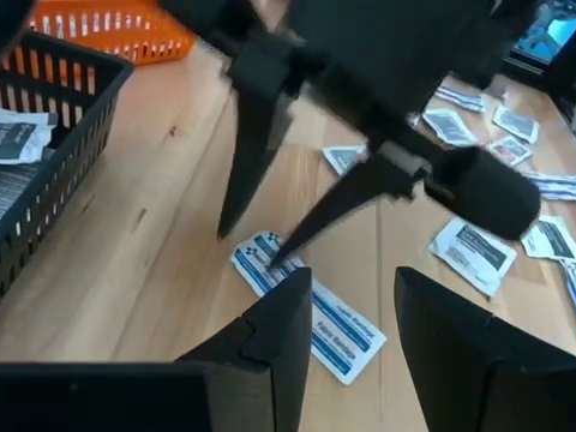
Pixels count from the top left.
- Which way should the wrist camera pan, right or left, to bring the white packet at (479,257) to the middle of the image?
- right
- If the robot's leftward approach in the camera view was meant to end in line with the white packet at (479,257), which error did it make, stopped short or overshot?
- overshot
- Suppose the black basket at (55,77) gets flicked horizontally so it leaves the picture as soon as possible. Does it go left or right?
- left
